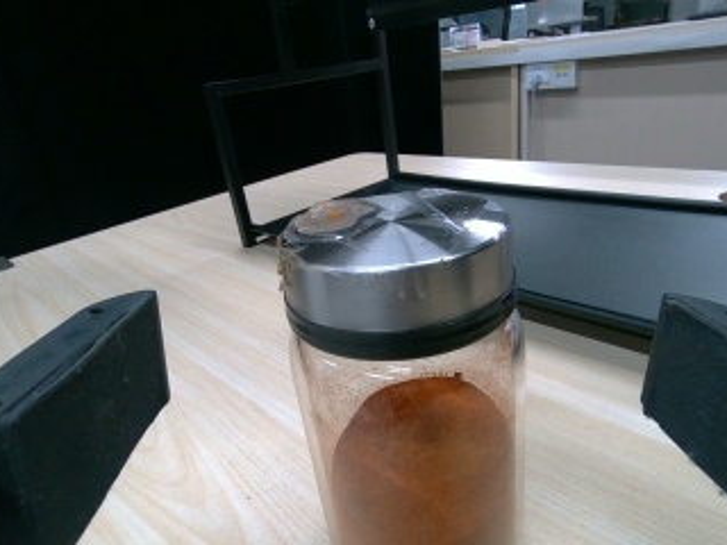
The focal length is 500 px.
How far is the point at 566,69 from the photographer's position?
1.718 meters

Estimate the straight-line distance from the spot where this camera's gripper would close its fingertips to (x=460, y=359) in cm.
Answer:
2.1

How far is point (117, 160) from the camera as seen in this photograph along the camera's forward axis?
1363mm

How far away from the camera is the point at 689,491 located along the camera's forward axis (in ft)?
0.623

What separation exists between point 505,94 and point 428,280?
78.93 inches

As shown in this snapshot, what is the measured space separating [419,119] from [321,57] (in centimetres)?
38.5

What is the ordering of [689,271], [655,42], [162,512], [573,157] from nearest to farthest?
[162,512] < [689,271] < [655,42] < [573,157]

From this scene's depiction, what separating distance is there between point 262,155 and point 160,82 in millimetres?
351

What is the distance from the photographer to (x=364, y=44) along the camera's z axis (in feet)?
5.212

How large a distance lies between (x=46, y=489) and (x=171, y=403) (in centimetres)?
23.1

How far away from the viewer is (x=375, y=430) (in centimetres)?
12.1

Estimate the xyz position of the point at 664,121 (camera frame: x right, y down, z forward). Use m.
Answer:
(0.942, -0.473, 1.552)

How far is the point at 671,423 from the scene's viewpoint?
0.092 meters

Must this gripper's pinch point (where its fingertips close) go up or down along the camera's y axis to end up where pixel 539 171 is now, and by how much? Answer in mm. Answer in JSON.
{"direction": "up", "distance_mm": 140}

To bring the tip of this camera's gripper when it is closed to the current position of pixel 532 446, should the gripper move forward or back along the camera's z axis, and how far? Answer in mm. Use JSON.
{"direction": "forward", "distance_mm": 109}

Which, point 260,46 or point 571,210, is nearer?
point 571,210

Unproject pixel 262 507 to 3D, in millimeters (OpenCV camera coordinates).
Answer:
(-42, 97, 203)

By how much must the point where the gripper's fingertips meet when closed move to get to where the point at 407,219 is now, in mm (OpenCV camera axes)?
(4, -20, 15)

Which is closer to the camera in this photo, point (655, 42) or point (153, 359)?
point (153, 359)

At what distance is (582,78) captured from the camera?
1.694m

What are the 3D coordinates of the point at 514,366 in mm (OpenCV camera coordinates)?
(39, 24, 128)

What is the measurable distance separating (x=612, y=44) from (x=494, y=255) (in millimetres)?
1792

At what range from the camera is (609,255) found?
1.223ft

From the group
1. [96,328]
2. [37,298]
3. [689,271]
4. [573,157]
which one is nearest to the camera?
[96,328]

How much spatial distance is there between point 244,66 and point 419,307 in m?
1.640

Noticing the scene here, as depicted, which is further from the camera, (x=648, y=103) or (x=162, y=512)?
(x=648, y=103)

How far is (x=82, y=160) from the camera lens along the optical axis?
4.274 feet
